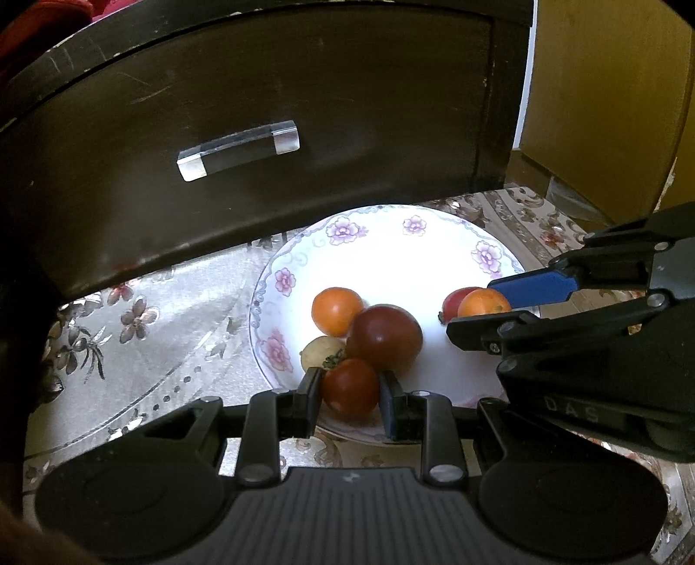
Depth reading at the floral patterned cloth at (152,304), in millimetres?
232

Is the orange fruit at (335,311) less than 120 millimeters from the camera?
no

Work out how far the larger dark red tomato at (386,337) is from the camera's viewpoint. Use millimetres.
158

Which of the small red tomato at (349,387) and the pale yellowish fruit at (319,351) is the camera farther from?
pale yellowish fruit

